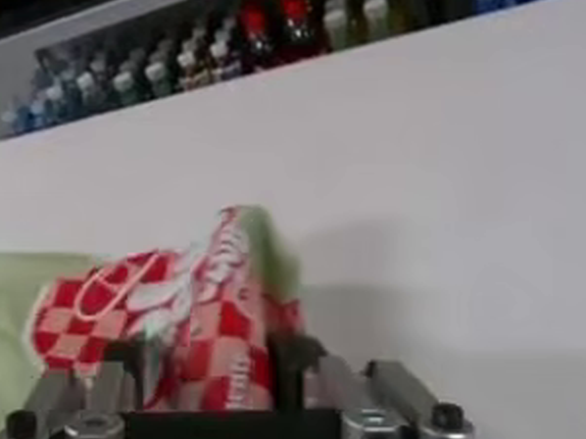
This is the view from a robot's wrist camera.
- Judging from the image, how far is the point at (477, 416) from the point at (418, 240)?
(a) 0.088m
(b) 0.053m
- (a) 0.088m
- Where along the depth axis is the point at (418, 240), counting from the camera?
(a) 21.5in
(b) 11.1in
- (b) 11.1in
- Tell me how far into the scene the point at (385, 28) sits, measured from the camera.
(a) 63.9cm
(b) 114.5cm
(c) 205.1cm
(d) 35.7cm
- (b) 114.5cm
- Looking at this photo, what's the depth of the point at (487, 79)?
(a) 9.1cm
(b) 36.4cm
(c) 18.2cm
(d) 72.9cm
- (b) 36.4cm
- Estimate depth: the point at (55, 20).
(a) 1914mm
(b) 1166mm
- (b) 1166mm
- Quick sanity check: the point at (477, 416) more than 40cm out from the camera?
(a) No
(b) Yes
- (a) No
